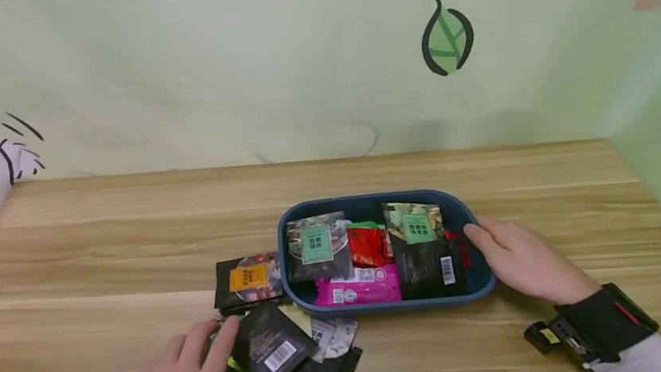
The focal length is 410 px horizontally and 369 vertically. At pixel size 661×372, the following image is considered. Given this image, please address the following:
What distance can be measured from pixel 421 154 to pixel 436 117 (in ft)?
0.28

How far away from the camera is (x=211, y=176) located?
26.54 inches

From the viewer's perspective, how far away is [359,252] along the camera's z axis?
0.51m

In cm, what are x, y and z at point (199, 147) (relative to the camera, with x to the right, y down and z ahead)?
(-21.2, -6.9, 64.0)

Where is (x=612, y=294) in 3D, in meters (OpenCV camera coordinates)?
(0.257, 0.110, 0.429)

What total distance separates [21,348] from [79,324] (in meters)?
0.07

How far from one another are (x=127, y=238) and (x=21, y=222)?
19.5 cm

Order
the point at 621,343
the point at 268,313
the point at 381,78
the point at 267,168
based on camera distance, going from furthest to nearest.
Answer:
the point at 267,168 → the point at 381,78 → the point at 268,313 → the point at 621,343

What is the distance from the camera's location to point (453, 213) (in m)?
0.56

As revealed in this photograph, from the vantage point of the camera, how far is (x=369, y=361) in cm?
48.8

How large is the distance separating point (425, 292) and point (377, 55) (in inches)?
13.03

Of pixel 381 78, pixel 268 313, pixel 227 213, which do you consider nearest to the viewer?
pixel 268 313

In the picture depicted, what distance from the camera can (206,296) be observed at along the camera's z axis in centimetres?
53.3

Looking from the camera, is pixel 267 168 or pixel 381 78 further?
pixel 267 168

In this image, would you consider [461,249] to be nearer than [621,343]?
No

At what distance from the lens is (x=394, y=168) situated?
68.2cm

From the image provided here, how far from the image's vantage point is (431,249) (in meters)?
0.53

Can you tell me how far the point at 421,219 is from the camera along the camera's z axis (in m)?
0.56

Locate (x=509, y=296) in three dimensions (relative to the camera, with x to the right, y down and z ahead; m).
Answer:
(0.211, 0.146, 0.542)

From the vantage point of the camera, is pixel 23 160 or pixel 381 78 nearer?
pixel 381 78

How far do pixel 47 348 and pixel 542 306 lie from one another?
23.45 inches

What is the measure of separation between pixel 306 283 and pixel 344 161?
0.861 feet

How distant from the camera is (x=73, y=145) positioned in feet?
2.00
